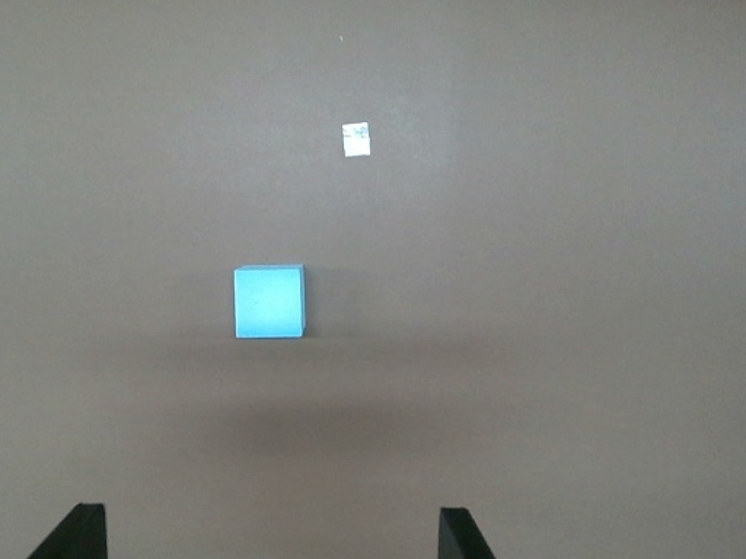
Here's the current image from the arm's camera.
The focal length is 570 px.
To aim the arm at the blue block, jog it 3 cm left and 5 cm up.
